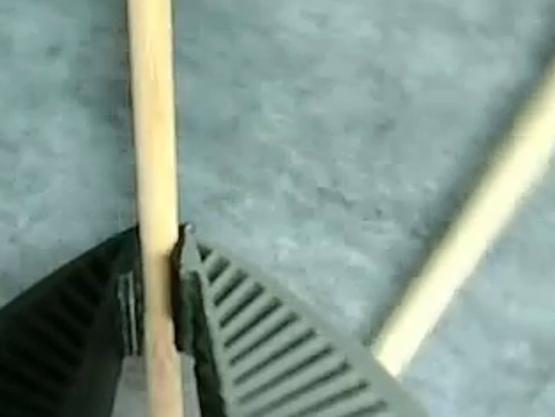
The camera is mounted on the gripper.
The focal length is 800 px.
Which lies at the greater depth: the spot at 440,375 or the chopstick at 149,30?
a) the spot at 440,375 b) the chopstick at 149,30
a
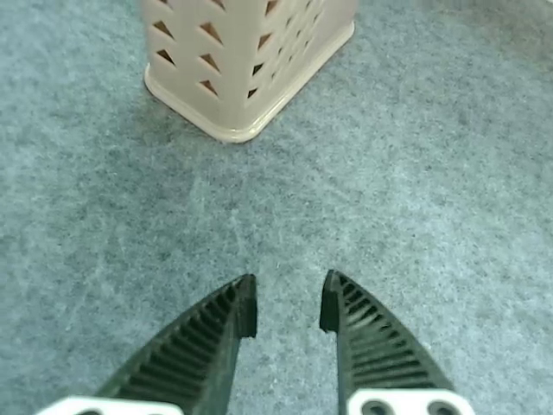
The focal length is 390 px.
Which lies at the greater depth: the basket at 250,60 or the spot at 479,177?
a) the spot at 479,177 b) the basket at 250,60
a
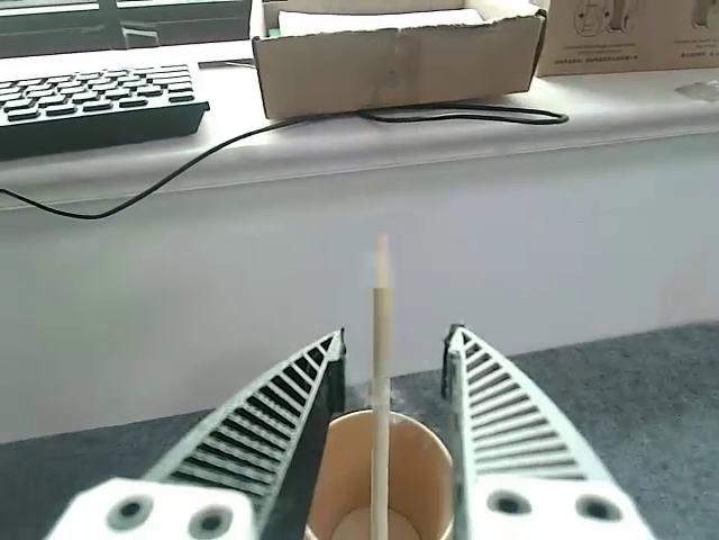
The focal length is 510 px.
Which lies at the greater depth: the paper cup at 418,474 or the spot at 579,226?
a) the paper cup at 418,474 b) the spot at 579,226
b
